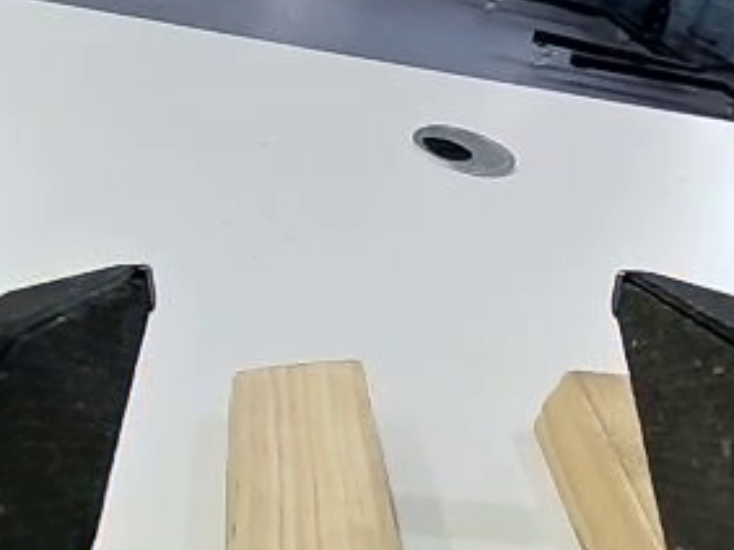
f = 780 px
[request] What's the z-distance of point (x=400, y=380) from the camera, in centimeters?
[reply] 24.5 centimeters
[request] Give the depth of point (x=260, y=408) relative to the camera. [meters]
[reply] 0.201 meters
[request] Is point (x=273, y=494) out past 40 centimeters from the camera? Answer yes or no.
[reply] No
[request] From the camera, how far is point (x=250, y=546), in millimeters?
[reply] 168 millimeters
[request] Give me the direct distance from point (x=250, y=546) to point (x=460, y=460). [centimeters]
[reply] 7.5 centimeters
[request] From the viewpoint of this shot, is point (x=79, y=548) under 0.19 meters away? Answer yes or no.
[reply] Yes
